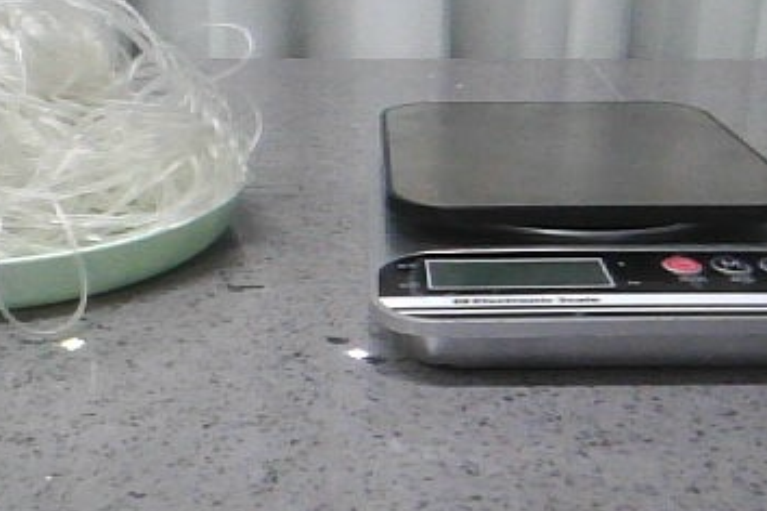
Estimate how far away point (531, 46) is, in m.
0.821
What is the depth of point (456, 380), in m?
0.302
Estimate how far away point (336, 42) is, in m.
0.801
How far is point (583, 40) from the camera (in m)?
0.757
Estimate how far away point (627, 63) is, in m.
0.812
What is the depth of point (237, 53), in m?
0.763
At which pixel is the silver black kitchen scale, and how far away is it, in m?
(575, 234), 0.343 m
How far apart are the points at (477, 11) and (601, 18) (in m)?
0.112
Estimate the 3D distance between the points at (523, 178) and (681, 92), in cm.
13.9
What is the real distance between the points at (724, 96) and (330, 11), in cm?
31.2
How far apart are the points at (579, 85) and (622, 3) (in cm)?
6.3
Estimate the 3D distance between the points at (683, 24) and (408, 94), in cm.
22.4
